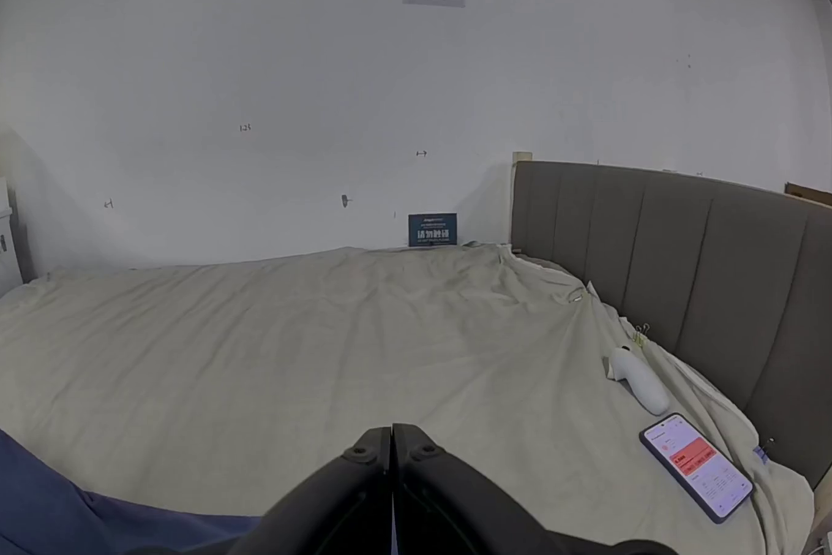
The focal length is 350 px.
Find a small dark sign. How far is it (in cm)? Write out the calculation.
Pixel: (428, 230)
Endpoints: (409, 231), (457, 229)
Size in the image = √((457 − 409)² + (231 − 229)²) = 48 px
True size ≈ 17.5 cm
Depth = focal length × true size / size in the image = 350 × 17.5 / 48 = 127.6 cm
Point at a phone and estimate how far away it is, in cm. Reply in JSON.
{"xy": [681, 449], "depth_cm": 29.3}
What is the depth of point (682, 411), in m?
0.345
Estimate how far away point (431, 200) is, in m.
1.207
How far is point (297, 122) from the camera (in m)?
1.072
